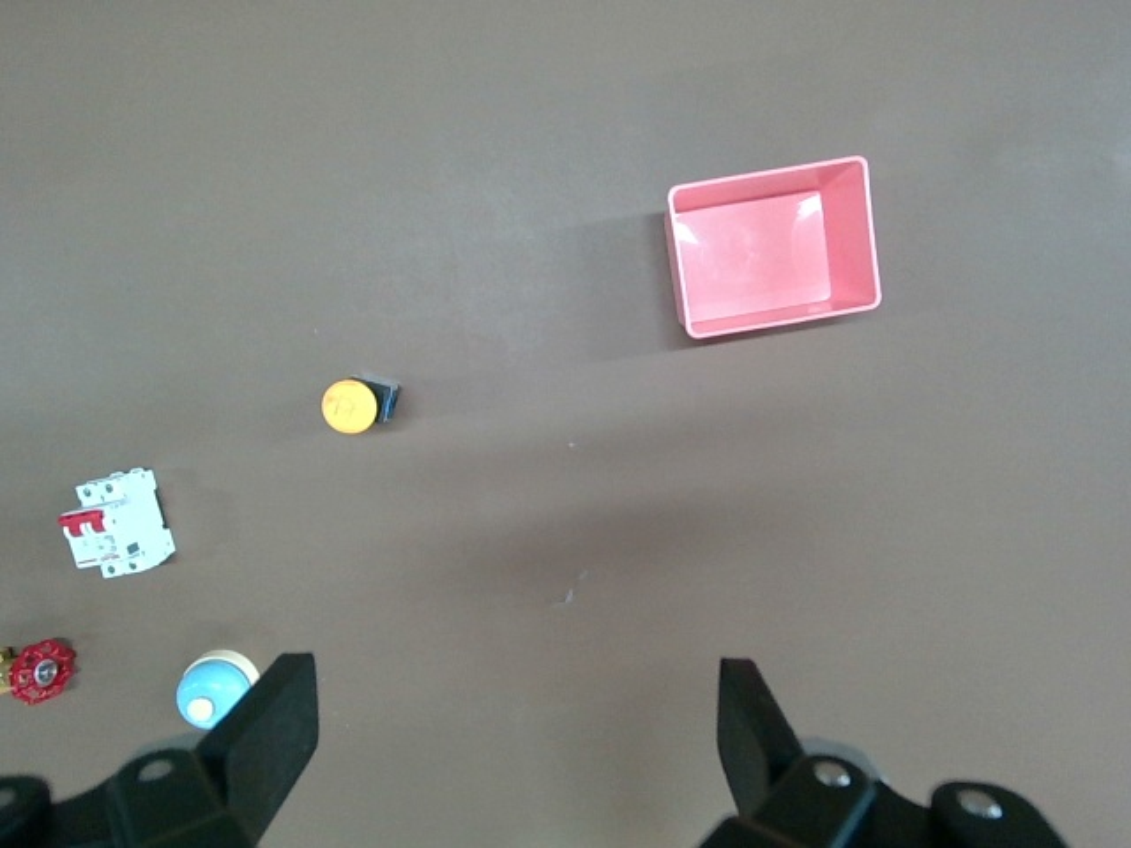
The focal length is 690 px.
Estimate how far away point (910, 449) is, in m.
0.58
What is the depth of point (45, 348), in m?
0.56
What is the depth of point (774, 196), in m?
0.55
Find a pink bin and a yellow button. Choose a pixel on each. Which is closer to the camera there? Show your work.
Pink bin: at (771, 248), depth ≈ 55.5 cm
Yellow button: at (347, 401), depth ≈ 48.8 cm
Comparison: 48.8 < 55.5
Closer: yellow button
